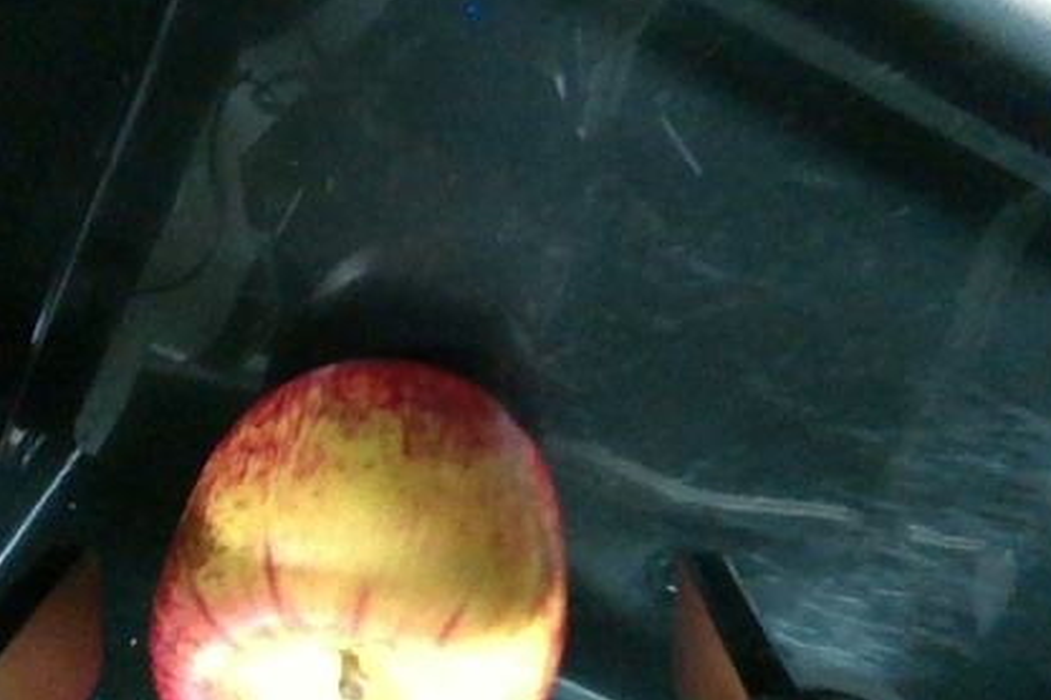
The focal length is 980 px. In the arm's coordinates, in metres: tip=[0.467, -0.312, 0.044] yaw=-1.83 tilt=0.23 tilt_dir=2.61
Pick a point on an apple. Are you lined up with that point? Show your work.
Apple: at (360, 587)
Spot straight below the gripper: (386, 603)
Offset right in the picture ≈ -0.002 m
Offset up in the picture ≈ 0.016 m
Picture right, in the arm's axes = (cos(yaw), sin(yaw)) = (cos(-1.83), sin(-1.83)) = (-0.256, -0.967)
Picture up, in the arm's axes = (-sin(yaw), cos(yaw)) = (0.967, -0.256)
Move = offset right × picture right + offset up × picture up = -0.002 × (-0.256, -0.967) + 0.016 × (0.967, -0.256) = (0.016, -0.002) m
Target = tip + move = (0.467, -0.312) + (0.016, -0.002) = (0.483, -0.314) m
Distance to move = √(0.016² + (-0.002)²) = 0.016 m
Lined up (within 0.02 m)? 0.016 < 0.02, so yes
